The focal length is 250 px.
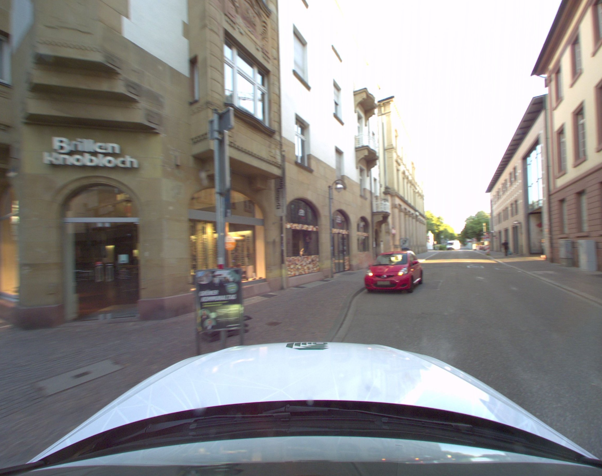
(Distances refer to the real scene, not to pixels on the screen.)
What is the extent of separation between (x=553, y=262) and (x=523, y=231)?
1008 centimetres

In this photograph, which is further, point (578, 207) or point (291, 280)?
point (578, 207)

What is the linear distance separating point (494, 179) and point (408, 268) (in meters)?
42.9

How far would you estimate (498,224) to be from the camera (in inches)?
1644

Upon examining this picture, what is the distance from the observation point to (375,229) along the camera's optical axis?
2032 cm

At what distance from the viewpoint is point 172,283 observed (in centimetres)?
596

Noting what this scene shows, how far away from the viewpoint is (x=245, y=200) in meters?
9.88

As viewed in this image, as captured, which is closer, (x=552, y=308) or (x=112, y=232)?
(x=552, y=308)

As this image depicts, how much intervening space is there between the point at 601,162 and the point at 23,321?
20639 millimetres

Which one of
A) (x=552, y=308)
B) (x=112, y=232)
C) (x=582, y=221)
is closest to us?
(x=552, y=308)

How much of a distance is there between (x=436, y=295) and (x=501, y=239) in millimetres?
42499

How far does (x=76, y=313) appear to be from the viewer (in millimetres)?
5931

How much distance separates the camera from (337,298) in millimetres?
7520

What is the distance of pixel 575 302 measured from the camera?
6.43 metres

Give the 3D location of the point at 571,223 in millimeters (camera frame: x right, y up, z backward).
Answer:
(15607, 807, -14481)

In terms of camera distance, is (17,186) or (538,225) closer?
(17,186)

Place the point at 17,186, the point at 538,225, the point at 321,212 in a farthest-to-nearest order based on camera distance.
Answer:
the point at 538,225
the point at 321,212
the point at 17,186

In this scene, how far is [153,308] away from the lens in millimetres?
5698

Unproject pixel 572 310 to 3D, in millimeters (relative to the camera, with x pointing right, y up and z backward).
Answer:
(6280, -1648, -5749)

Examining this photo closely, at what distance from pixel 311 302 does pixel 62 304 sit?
18.4ft

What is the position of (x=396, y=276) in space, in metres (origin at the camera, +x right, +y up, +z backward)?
(3.20, -1.27, -8.45)

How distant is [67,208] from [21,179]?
1.07m

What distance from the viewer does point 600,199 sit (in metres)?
11.5
